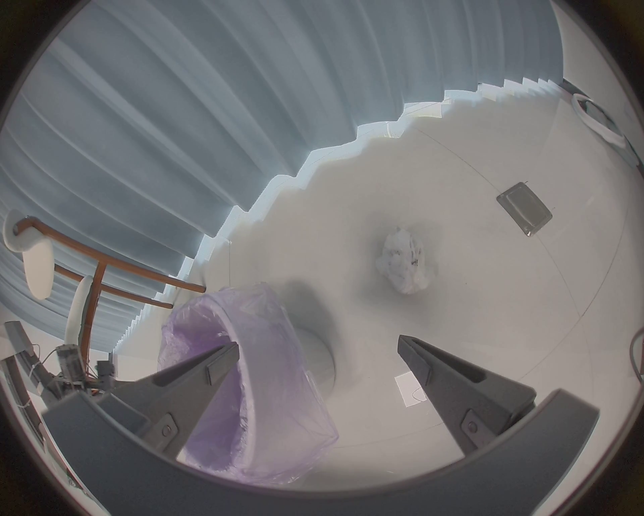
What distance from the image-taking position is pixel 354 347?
1.031 ft

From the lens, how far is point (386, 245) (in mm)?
316

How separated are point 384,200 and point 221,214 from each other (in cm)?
61.5

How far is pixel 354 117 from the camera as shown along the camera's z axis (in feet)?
1.571

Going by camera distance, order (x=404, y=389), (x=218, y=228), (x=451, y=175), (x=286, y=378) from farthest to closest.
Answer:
(x=218, y=228) → (x=451, y=175) → (x=404, y=389) → (x=286, y=378)

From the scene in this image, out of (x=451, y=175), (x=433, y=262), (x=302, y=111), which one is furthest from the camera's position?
(x=302, y=111)

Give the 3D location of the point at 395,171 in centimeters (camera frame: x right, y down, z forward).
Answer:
(20.5, -23.9, 42.6)

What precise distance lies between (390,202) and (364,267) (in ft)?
0.576

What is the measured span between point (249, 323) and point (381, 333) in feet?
0.797

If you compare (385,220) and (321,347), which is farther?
(385,220)

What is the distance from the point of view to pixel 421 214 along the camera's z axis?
352mm

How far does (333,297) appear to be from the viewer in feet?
1.228

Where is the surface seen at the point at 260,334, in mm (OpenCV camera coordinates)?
(-63, 80, 168)

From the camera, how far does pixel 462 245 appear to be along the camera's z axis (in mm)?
290

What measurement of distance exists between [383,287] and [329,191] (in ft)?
1.057

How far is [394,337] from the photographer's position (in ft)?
0.951

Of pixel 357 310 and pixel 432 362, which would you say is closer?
pixel 432 362

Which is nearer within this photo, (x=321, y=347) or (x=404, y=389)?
(x=404, y=389)

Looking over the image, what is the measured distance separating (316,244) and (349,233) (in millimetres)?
91

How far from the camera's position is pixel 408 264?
0.875 feet

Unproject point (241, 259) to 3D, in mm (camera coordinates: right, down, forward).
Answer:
(-274, 6, 568)

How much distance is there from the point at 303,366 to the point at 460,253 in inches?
13.45

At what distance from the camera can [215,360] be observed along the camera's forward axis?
0.223ft
